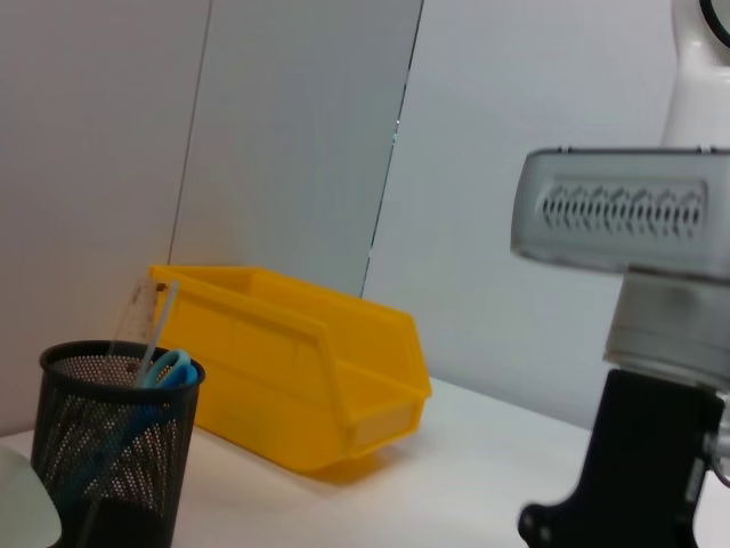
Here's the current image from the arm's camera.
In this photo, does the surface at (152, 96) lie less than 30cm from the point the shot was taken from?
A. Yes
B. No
B. No
